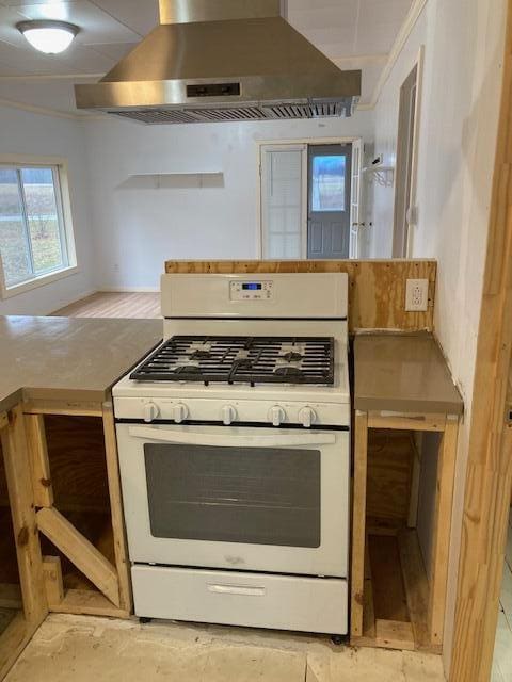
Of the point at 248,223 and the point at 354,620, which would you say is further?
the point at 248,223

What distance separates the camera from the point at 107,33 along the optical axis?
347cm

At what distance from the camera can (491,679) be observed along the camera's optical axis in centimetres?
163

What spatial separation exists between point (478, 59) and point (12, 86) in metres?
5.04

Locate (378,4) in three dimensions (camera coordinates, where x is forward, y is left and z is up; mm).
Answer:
(3014, -672, 1852)

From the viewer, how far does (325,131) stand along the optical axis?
701 cm

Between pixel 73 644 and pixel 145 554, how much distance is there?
40 centimetres

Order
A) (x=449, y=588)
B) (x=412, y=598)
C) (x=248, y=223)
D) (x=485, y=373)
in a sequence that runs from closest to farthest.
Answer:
(x=485, y=373)
(x=449, y=588)
(x=412, y=598)
(x=248, y=223)

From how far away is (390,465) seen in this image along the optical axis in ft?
7.47

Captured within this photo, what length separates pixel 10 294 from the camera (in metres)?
6.09

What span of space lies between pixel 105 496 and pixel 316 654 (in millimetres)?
1173

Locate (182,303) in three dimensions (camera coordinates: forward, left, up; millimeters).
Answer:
(2145, 286, 148)

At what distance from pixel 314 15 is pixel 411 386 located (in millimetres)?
2553

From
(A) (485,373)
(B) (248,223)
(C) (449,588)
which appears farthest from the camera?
(B) (248,223)

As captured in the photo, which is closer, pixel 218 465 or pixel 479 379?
pixel 479 379

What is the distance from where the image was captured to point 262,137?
281 inches

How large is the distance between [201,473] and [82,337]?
889mm

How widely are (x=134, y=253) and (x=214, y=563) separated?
6.66 metres

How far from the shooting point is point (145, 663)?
1.77 meters

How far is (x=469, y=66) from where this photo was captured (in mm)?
1519

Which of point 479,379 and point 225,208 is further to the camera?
point 225,208

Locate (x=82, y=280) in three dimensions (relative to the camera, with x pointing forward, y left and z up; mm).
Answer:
(7773, 2461, 856)

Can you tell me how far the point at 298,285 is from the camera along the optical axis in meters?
2.06
